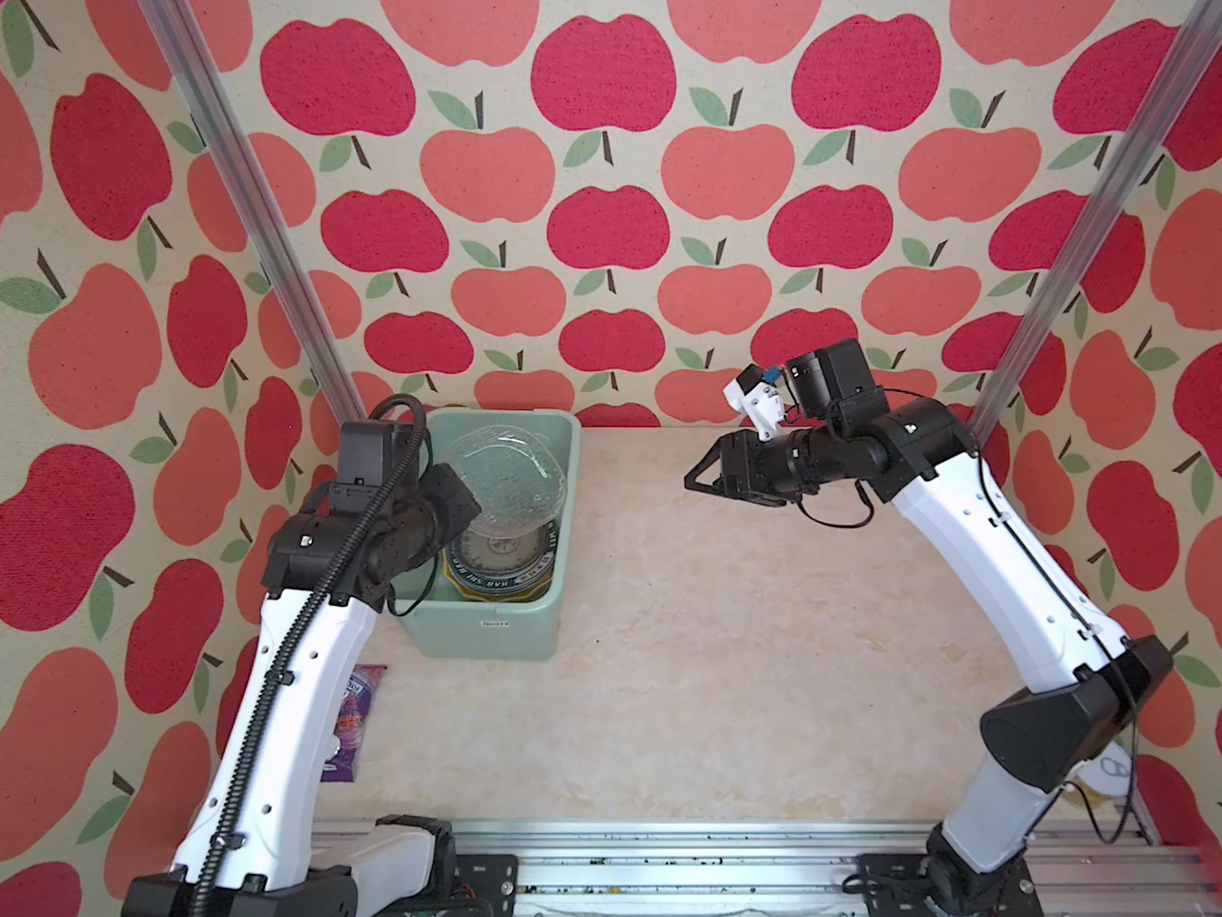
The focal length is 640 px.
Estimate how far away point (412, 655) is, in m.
0.944
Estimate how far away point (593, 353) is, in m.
1.142
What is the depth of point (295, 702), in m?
0.415
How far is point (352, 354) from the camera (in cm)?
112.9
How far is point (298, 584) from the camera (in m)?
0.446
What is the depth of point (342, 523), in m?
0.471
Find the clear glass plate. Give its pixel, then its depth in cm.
(628, 529), 109.5 cm
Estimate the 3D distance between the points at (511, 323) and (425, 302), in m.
0.142
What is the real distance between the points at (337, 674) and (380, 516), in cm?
12.7
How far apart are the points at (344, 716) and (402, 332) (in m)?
0.623
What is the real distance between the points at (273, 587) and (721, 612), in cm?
68.4
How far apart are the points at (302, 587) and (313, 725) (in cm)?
9.2
